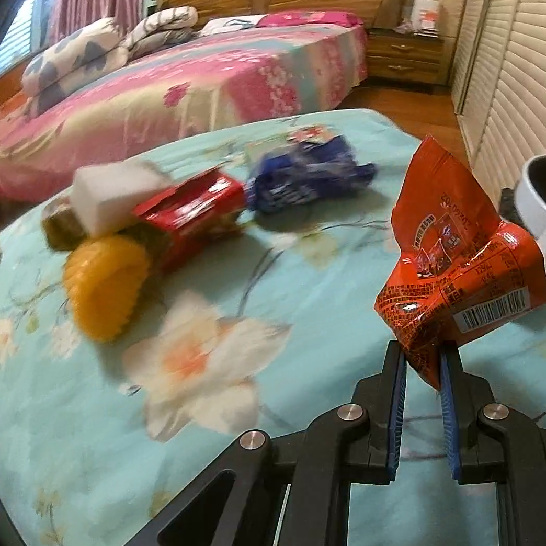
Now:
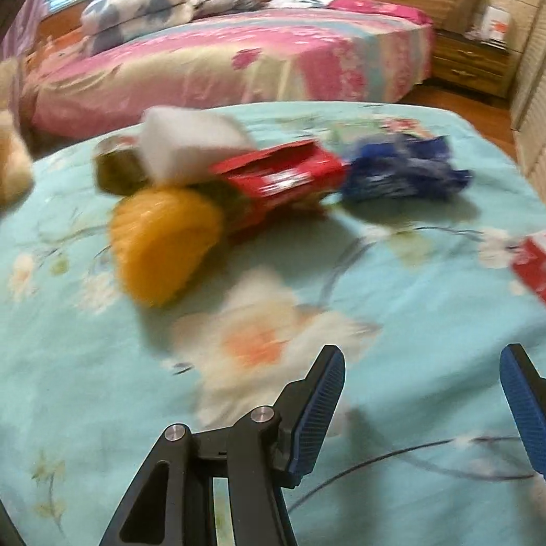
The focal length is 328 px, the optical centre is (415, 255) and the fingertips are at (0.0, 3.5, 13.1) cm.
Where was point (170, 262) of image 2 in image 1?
[113, 301]
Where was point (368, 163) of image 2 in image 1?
[270, 177]
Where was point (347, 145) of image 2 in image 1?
[253, 163]
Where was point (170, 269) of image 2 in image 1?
[114, 307]
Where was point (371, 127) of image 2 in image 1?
[278, 142]
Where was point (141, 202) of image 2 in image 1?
[82, 254]
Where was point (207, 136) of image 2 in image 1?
[126, 185]
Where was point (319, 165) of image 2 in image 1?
[222, 189]
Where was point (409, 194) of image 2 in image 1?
[313, 199]
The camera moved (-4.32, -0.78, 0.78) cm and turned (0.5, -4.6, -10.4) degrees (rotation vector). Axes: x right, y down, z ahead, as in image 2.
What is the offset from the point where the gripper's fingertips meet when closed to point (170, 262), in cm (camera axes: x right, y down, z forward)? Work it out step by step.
Match in image 1: (113, 301)
Lens distortion: too large to triangulate
Estimated depth ≈ 13.3 cm
Right of the camera ≈ -12.6 cm
Down from the camera ≈ 0.4 cm
From the fingertips = (right, down, depth) - fingertips = (-12.6, 0.4, 13.3) - (0.0, 3.5, 13.1) = (-12.6, -3.1, 0.2) cm
Between the fingers? no
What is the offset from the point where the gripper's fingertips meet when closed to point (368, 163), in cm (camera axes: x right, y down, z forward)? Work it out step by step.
Match in image 1: (270, 177)
Lens distortion: too large to triangulate
Estimated depth ≈ 21.1 cm
Right of the camera ≈ -3.2 cm
Down from the camera ≈ -6.1 cm
From the fingertips = (right, down, depth) - fingertips = (-3.2, -6.1, 21.1) - (0.0, 3.5, 13.1) = (-3.2, -9.6, 8.0) cm
Between the fingers? no
